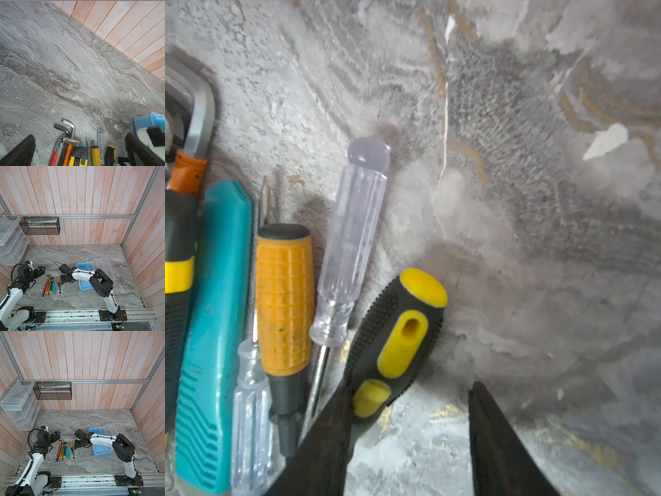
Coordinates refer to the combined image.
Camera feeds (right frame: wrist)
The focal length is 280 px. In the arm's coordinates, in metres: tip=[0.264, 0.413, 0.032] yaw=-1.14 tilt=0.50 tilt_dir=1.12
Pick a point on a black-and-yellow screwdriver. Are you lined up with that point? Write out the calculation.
Black-and-yellow screwdriver: at (400, 335)
Going straight down, the gripper lands at: (400, 402)
Offset right in the picture ≈ 0.002 m
Offset up in the picture ≈ 0.024 m
Picture right, in the arm's axes = (cos(yaw), sin(yaw)) = (cos(-1.14), sin(-1.14)) = (0.418, -0.909)
Picture up, in the arm's axes = (-sin(yaw), cos(yaw)) = (0.909, 0.418)
Move = offset right · picture right + offset up · picture up = 0.002 · (0.418, -0.909) + 0.024 · (0.909, 0.418) = (0.023, 0.008) m
Goal = tip + move = (0.264, 0.413) + (0.023, 0.008) = (0.287, 0.421) m
Distance to move = √(0.023² + 0.008²) = 0.024 m
Lined up (within 0.02 m)? 0.024 ≥ 0.02, so no
